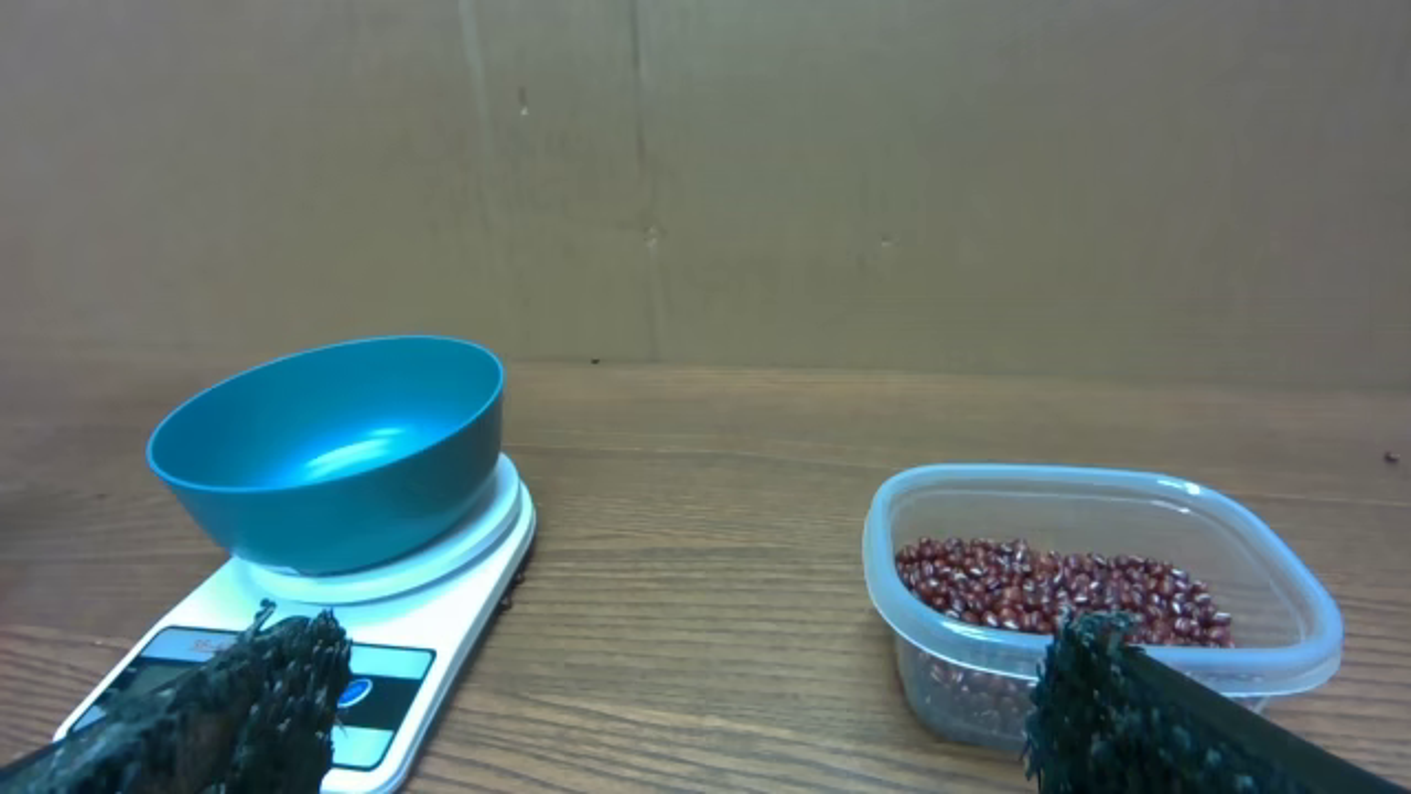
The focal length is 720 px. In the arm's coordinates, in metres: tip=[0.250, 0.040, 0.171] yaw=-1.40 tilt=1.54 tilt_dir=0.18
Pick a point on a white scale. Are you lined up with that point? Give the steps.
White scale: at (419, 605)
Spot straight below the gripper: below the picture
Error right in the picture ≈ -0.144 m
Error up in the picture ≈ 0.190 m
Picture right, in the arm's axes = (cos(yaw), sin(yaw)) = (cos(-1.40), sin(-1.40)) = (0.170, -0.985)
Picture up, in the arm's axes = (-sin(yaw), cos(yaw)) = (0.985, 0.170)
Move = error right × picture right + error up × picture up = -0.144 × (0.170, -0.985) + 0.190 × (0.985, 0.170) = (0.163, 0.174) m
Target = tip + move = (0.250, 0.040) + (0.163, 0.174) = (0.413, 0.214) m
Length of the move = √(0.163² + 0.174²) = 0.238 m
Lined up (within 0.02 m)? 0.238 ≥ 0.02, so no
